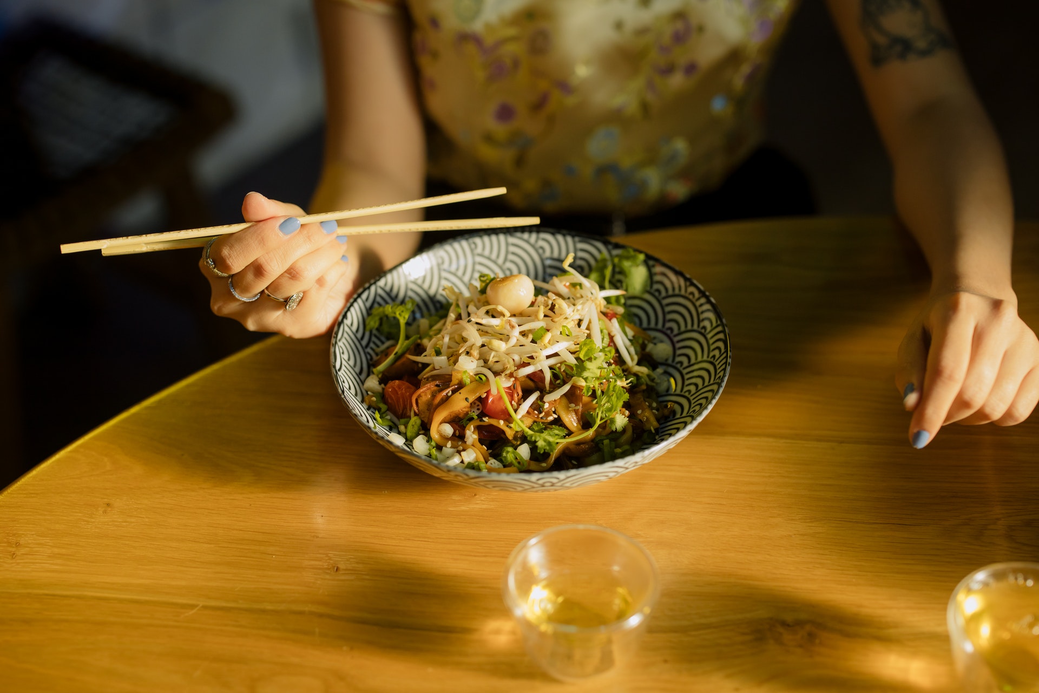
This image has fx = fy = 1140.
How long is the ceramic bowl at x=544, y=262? 217 mm.
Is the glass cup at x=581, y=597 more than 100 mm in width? No.
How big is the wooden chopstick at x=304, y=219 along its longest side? 224 mm.
